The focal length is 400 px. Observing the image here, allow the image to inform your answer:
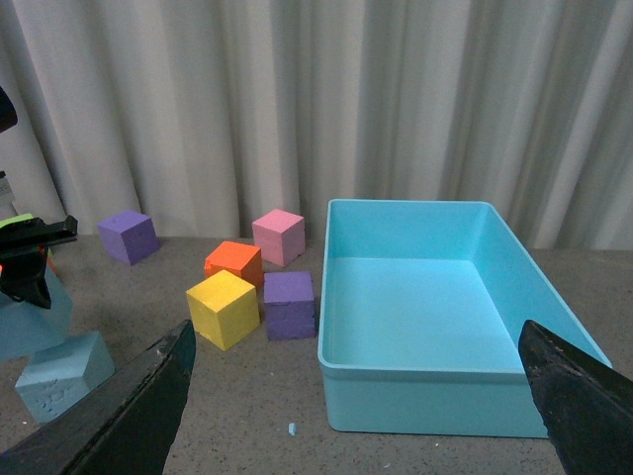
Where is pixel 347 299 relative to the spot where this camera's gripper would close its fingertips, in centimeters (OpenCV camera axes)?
(3.5, 5.7, 44.8)

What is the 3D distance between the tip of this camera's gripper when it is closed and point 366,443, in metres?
0.315

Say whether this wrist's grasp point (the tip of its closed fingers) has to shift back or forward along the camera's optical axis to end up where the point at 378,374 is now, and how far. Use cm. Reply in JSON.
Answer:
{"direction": "forward", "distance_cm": 21.9}

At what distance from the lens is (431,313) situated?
0.520 metres

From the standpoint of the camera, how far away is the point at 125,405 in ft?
0.227

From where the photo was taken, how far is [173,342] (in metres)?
0.086

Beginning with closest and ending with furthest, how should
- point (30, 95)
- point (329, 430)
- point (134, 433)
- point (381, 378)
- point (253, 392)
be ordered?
point (134, 433)
point (381, 378)
point (329, 430)
point (253, 392)
point (30, 95)

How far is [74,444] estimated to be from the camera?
6.0cm

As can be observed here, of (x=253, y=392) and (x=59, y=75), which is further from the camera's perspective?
(x=59, y=75)

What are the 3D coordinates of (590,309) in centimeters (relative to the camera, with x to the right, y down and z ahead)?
(37.6, 9.2, 53.6)

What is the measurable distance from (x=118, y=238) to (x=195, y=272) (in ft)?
0.437

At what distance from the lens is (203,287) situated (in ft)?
1.548

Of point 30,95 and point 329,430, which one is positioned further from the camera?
point 30,95

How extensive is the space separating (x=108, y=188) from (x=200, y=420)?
456mm

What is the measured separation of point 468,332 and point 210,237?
46.0 cm

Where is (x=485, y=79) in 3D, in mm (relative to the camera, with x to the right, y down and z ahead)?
(263, -255, 612)

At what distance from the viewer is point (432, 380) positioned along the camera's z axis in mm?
320

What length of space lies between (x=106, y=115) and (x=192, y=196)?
0.179 metres

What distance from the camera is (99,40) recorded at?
57.0cm

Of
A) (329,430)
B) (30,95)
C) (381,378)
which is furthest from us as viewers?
(30,95)

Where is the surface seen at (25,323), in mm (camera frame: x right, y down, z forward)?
(-251, 69, 336)

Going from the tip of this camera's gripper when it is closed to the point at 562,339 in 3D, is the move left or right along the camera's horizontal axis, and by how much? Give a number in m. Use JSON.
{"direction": "right", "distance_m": 0.049}

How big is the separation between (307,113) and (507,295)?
0.404 meters

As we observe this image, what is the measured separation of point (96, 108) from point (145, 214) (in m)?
0.200

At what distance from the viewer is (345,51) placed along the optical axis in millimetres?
575

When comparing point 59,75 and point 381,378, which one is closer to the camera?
point 381,378

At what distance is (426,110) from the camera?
619mm
